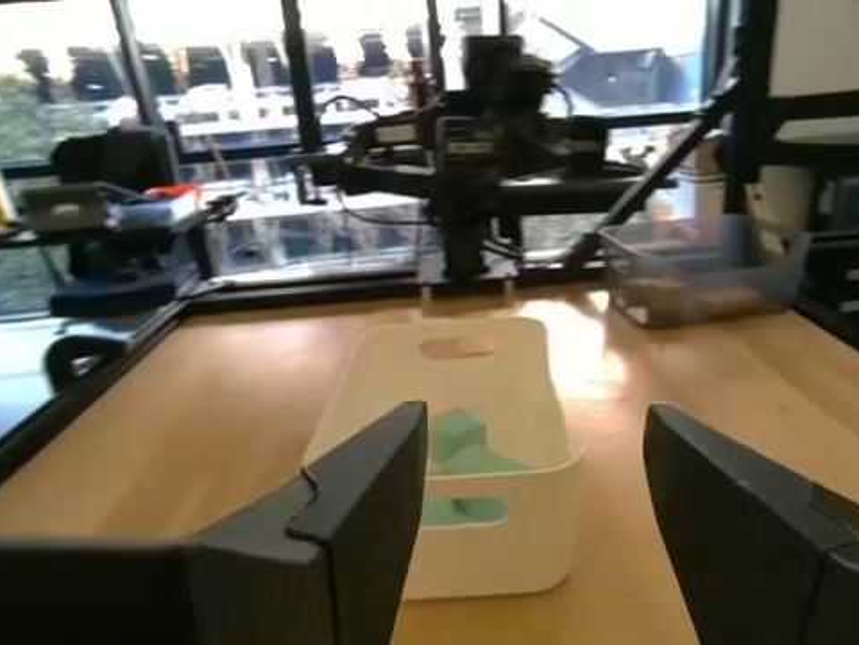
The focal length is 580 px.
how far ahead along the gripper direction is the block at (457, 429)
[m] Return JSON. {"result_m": 0.252}
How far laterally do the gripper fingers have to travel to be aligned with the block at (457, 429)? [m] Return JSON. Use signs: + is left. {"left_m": 0.030}
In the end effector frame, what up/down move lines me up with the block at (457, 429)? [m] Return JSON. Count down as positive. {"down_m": 0.145}
